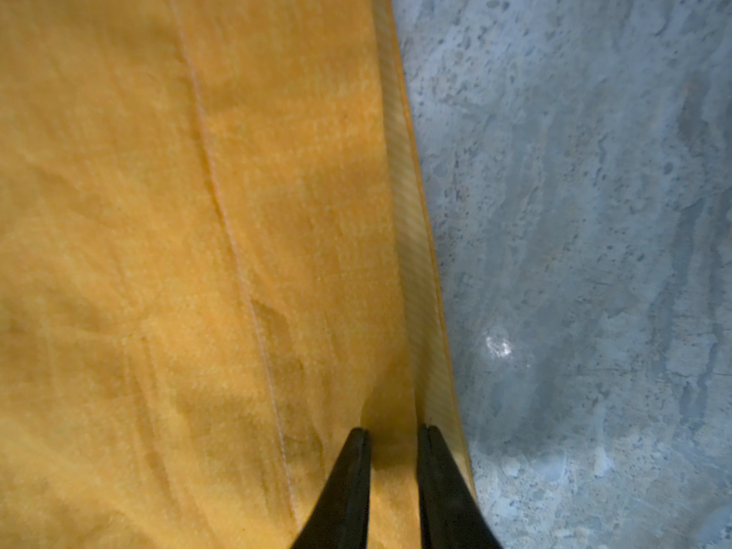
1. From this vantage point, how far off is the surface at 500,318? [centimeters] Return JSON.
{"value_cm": 9.1}
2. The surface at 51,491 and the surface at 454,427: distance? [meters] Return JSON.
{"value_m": 0.133}
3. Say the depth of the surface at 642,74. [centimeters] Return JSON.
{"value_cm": 7.5}
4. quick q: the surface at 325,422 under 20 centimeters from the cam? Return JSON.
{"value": true}
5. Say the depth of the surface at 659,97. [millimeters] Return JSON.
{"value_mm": 75}
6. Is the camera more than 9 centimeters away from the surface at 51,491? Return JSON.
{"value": true}
